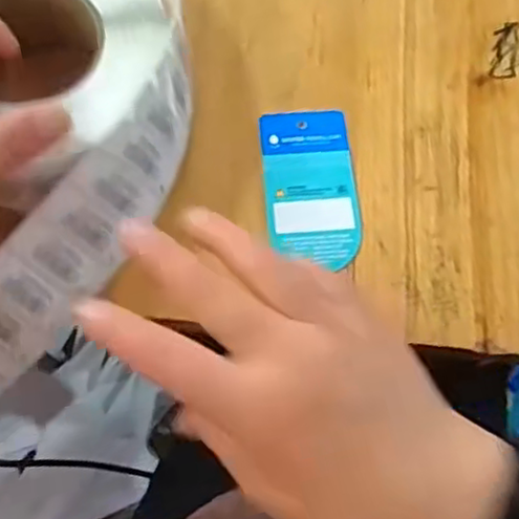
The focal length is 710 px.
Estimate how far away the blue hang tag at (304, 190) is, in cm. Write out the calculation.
Edge pixels: (307, 111), (323, 268)
Actual size ~ 8.3 cm
Apparent size = sqrt((323 - 307)**2 + (268 - 111)**2) = 158 px
Distance = focal length * actual size / apparent size = 710 * 8.3 / 158 = 37.3 cm
